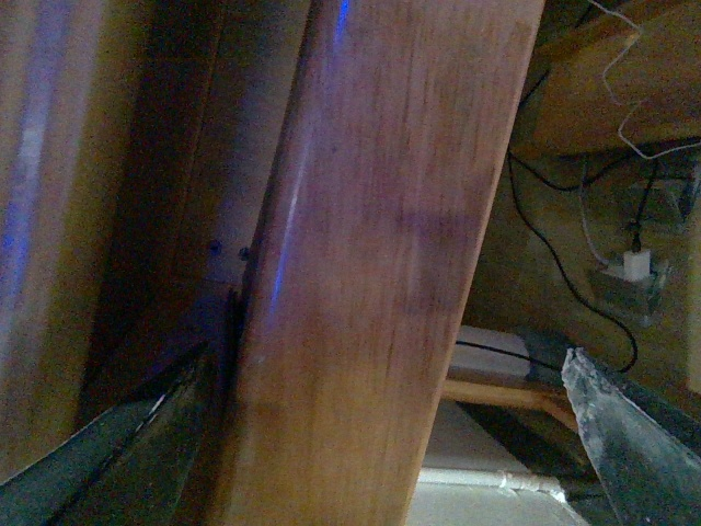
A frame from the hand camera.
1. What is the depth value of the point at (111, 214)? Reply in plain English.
About 83 mm.
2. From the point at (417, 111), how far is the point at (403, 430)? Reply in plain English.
Estimated: 68 mm.
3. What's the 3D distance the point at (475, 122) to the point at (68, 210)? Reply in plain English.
Best guess: 78 mm.
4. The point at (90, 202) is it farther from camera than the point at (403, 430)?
No
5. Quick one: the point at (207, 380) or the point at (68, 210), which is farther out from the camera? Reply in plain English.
That would be the point at (207, 380).
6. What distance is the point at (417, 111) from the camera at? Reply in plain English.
It's 86 mm away.
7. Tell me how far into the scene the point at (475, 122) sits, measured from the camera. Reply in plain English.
Its depth is about 89 mm.
